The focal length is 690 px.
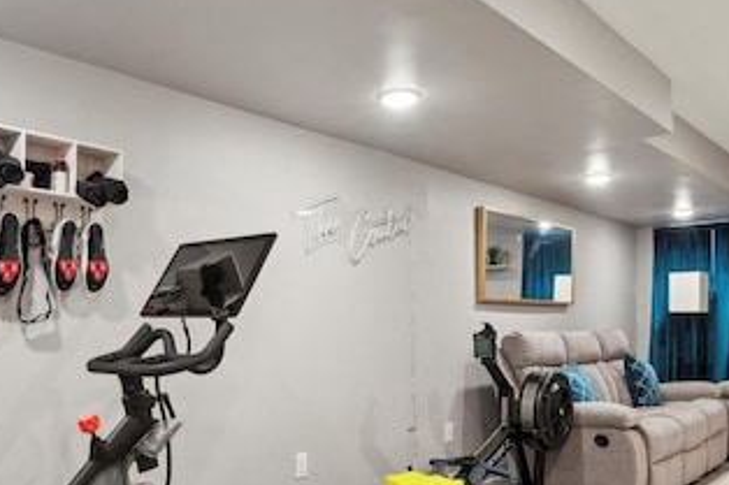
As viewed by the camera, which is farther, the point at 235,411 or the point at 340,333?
the point at 340,333

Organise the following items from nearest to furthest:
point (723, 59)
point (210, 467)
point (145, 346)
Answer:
point (145, 346)
point (210, 467)
point (723, 59)

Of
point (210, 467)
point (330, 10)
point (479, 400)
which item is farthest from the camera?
point (479, 400)

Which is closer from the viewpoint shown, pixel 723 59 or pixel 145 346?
pixel 145 346

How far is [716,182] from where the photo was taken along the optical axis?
5.40m

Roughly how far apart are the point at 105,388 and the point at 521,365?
2959 mm

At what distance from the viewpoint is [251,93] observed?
3.26m

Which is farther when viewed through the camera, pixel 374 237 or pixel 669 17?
pixel 374 237

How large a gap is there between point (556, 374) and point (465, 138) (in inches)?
60.5

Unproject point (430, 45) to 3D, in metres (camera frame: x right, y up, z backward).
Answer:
(0.25, 0.75, -2.75)

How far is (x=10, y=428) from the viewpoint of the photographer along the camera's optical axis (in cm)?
241

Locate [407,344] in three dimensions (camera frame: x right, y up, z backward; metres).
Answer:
(0.27, -0.67, -4.37)

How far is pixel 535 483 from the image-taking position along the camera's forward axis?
4218mm

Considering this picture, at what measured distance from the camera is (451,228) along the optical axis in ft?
16.0

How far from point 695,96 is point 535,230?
1755mm

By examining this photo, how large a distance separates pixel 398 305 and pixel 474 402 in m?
1.15

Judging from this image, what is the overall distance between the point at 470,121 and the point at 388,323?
131 centimetres

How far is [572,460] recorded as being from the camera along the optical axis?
4.21 m

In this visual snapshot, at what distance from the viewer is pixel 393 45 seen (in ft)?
8.99

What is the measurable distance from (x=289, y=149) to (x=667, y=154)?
2426 mm

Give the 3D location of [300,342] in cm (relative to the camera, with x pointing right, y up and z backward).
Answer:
(-35, -54, -363)

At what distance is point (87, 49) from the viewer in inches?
107

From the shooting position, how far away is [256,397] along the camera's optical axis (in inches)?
131
